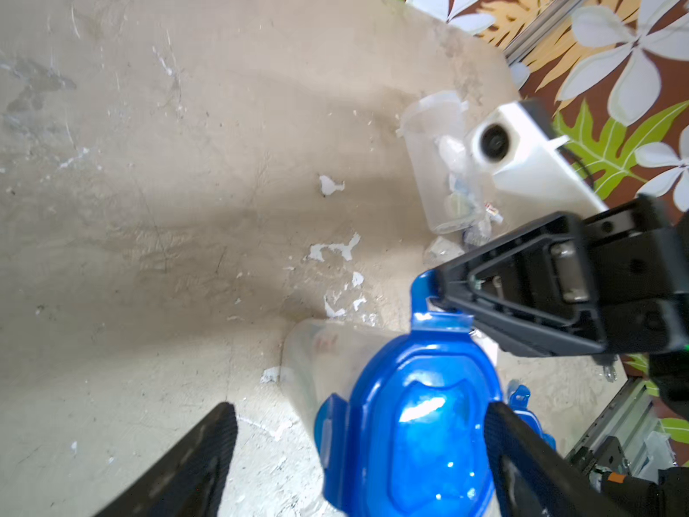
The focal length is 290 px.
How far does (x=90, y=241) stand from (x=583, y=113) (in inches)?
32.66

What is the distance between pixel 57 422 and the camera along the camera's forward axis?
0.587ft

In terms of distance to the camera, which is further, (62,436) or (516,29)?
(516,29)

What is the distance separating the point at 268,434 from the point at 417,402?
0.15 metres

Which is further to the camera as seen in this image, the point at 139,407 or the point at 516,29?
the point at 516,29

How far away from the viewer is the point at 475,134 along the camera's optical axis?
186 millimetres

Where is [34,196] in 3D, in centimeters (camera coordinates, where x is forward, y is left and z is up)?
(20.1, 19.8, 3.7)

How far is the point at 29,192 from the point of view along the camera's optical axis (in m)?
0.20

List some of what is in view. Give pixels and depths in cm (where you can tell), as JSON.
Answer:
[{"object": "jar", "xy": [321, 358]}, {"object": "blue lid", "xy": [419, 429], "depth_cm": 11.5}]

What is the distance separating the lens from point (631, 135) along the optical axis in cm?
52.1

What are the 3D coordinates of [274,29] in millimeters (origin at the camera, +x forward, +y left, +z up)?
(334, 79, 245)

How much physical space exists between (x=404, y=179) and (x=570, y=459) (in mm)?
427

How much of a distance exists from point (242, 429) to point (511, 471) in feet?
0.63

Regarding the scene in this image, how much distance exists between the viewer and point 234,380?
224 mm

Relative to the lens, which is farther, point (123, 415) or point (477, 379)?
point (123, 415)

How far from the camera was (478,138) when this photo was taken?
0.608ft

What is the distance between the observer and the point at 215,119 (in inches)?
10.69

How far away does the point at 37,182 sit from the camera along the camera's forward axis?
203 millimetres
